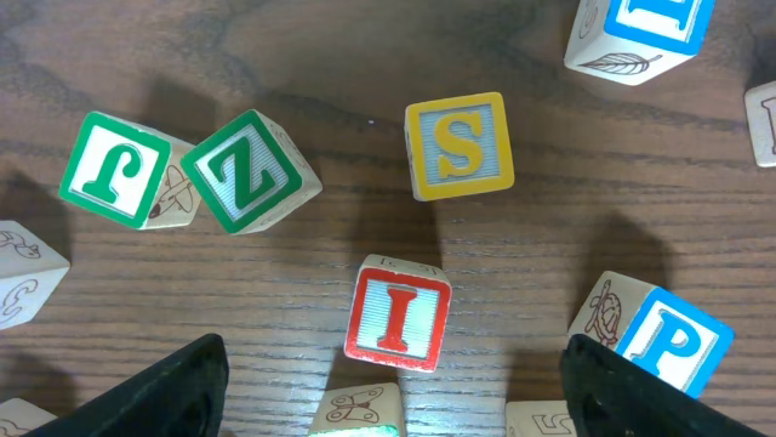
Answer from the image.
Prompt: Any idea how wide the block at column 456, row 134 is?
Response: 3.1 cm

